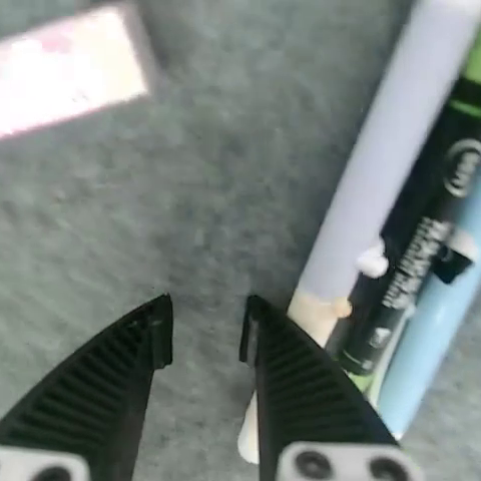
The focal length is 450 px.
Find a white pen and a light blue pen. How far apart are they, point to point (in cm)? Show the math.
White pen: at (383, 189), depth ≈ 9.5 cm
Light blue pen: at (473, 281), depth ≈ 10.2 cm
Difference across the image ≈ 3.0 cm
Depth difference = 10.2 - 9.5 = 0.7 cm
Distance = √(difference across the image² + depth difference²) = √(3.0² + 0.7²) = 3.1 cm
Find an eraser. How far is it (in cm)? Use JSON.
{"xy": [13, 85], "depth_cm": 8.4}
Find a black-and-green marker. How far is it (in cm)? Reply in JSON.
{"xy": [443, 199], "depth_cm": 9.4}
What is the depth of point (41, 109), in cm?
8.6
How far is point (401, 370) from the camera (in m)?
0.12
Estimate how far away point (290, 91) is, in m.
0.10
